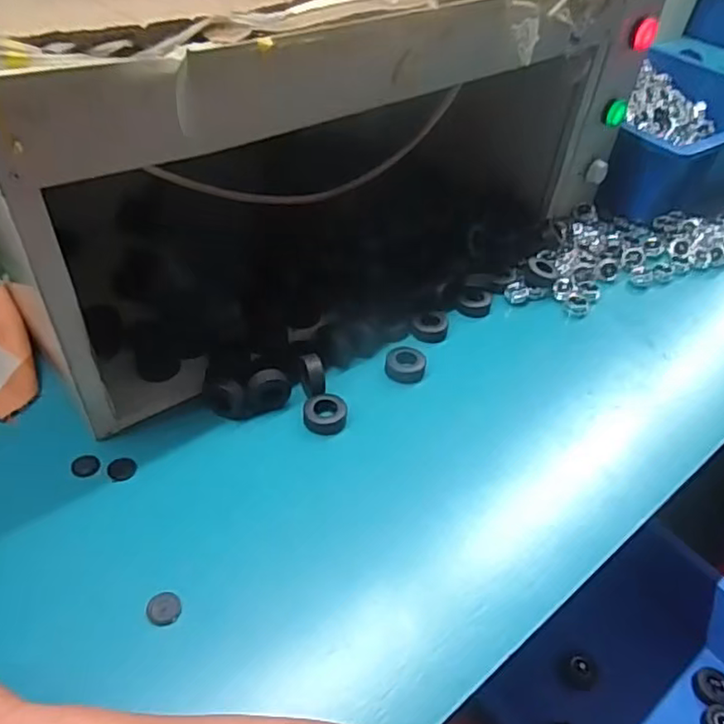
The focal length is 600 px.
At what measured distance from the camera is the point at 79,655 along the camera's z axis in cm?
41.9

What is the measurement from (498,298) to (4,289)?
490 mm

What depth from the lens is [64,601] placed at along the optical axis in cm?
42.5

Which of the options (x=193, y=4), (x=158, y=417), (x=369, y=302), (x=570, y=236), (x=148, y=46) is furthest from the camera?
(x=570, y=236)

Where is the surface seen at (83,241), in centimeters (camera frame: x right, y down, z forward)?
(-30.2, -12.9, 65.2)

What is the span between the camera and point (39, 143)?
34.6cm

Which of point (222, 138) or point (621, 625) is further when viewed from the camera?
point (621, 625)

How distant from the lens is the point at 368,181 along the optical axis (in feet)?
2.045

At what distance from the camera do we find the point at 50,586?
1.393ft

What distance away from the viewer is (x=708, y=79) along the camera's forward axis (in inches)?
40.51

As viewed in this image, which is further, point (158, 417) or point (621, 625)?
point (621, 625)

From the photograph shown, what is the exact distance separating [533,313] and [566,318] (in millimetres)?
34

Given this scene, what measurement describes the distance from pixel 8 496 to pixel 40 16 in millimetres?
329

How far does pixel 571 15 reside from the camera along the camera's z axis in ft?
1.961

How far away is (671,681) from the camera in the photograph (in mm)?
631

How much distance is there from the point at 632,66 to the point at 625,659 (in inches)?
25.79

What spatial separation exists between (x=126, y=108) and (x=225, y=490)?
0.296 meters

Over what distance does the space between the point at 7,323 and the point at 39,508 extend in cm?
17.8

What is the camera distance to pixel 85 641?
16.68 inches

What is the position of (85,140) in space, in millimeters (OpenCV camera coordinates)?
(-165, -131, 363)

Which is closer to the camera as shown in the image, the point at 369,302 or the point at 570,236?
the point at 369,302

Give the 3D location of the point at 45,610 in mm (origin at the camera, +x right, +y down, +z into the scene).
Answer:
(-229, 180, 418)

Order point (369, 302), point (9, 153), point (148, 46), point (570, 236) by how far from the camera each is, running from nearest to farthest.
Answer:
point (9, 153) → point (148, 46) → point (369, 302) → point (570, 236)
